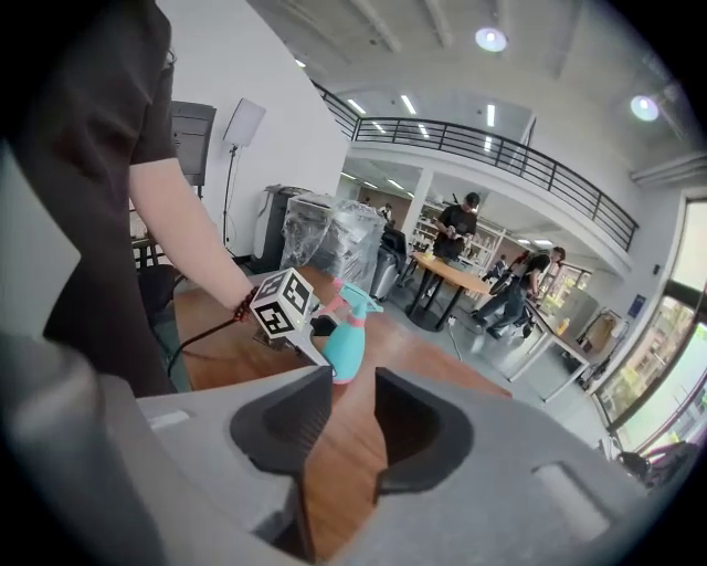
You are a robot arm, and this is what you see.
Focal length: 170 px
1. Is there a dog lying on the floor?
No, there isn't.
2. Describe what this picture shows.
A fisheye view from a gripper shows a teal and pink spray bottle on a wooden table, with a person's arm reaching in beside a marker-covered cube and people working at tables in a large, bright room behind.
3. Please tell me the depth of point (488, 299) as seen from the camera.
Roughly 2.77 meters
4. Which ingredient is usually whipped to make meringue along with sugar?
Egg whites
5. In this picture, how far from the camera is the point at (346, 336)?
Roughly 0.29 meters
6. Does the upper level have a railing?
Yes, it does.
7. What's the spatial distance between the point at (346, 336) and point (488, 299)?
Roughly 3.62 meters
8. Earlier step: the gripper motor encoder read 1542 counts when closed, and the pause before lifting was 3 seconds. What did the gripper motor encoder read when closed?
1542 counts
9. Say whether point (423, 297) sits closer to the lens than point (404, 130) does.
Yes
